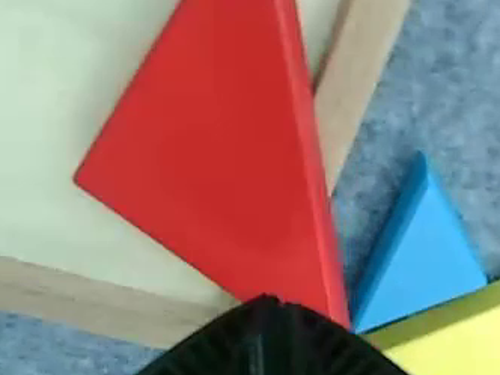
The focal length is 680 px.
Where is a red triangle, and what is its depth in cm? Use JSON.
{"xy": [205, 155], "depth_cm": 12.5}
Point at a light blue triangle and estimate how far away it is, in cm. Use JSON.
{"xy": [422, 265], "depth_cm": 14.2}
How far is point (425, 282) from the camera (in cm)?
14.4
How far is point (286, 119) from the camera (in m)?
0.119
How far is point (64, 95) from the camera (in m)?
0.130
